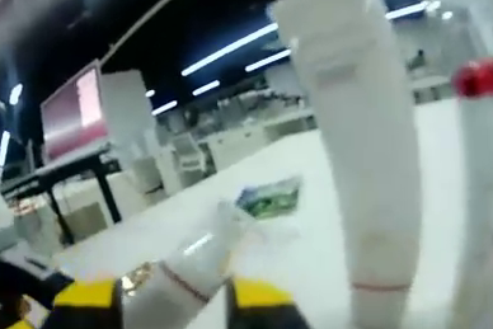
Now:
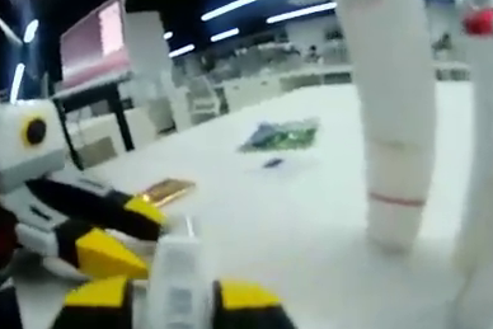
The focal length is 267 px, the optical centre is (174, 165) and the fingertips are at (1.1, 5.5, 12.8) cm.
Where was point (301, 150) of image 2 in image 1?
[286, 217]
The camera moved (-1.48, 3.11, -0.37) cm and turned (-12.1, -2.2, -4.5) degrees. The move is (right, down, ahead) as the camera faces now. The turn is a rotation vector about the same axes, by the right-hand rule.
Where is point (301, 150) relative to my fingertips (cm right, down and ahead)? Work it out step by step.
Same point in image 1: (286, 217)
Lens distortion: too large to triangulate
Depth ~ 32.8 cm
Right of the camera ~ 16.9 cm
Down from the camera ~ -2.0 cm
Offset = (right, down, depth) - fingertips = (16.9, -2.0, 32.8) - (1.1, 5.5, 12.8) = (15.8, -7.5, 20.0) cm
Between the fingers? no
